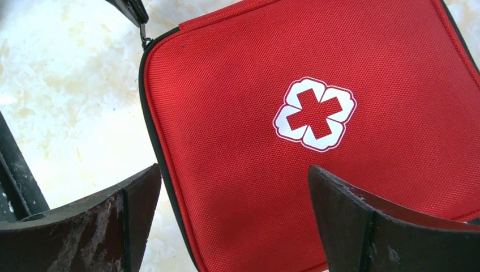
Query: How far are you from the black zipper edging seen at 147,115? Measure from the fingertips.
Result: Distance is 101 millimetres.
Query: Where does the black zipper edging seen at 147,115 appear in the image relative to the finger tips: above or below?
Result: In the image, the black zipper edging seen at 147,115 is above the finger tips.
